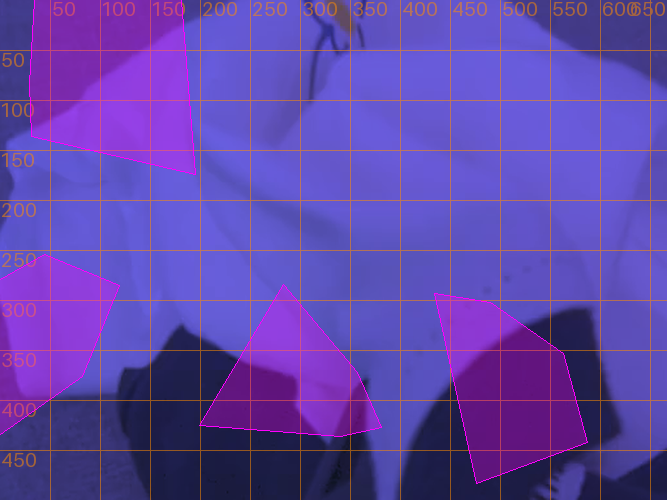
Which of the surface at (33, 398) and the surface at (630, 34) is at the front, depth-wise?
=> Checking the surface at (33, 398) against the surface at (630, 34), the one with less depth is the surface at (33, 398).
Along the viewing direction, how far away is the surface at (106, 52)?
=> In this image, the depth of the surface at (106, 52) is roughly 0.238 m.
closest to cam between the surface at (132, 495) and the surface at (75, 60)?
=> Comparing how far the surface at (132, 495) and the surface at (75, 60) are from the camera, the nearer is the surface at (132, 495).
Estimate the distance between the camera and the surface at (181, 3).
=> From the look of it, the surface at (181, 3) is 0.257 m from the camera.
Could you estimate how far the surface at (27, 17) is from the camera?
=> Seen from the camera, the surface at (27, 17) lies at a depth of 0.242 m.
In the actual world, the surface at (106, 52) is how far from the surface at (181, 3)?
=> The distance from the surface at (106, 52) to the surface at (181, 3) is 0.037 m.
